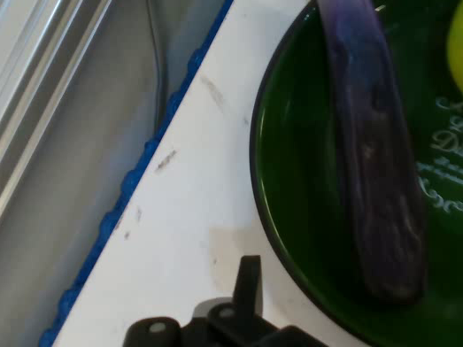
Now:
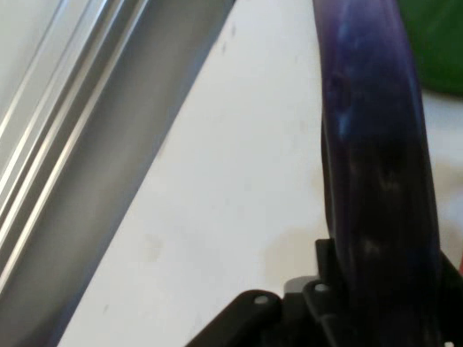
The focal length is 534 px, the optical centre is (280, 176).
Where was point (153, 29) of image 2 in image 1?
[57, 142]
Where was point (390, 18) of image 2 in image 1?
moved
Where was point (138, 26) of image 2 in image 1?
[28, 171]
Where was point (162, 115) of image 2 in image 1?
[73, 225]
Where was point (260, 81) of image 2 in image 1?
[172, 286]
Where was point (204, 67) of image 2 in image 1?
[102, 259]
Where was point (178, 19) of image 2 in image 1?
[89, 124]
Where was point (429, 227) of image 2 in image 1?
moved
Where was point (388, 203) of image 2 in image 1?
moved
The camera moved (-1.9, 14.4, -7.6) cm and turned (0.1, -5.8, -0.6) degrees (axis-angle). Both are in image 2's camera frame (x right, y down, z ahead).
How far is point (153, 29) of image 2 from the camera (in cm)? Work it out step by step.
In image 1: (57, 142)
Lens distortion: small
Without the rotation = (57, 142) rotated by (-0.1, 5.8, 0.6) degrees = (118, 142)
Shift in y = 142 − 29 = 113 px
Pixels from centre = 142 − 176 = -34 px
Depth = (focal length × move down − pixels from centre × move ahead) / shift = (534 × 14.4 − (-34) × (-7.6)) / 113 = (7689.6 − 258.4) / 113 = 7431.2 / 113 = 65.8 cm
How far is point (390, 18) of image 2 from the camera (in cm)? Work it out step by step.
In image 1: it moved, so can't triangulate
Estimated depth ≈ 15.7 cm
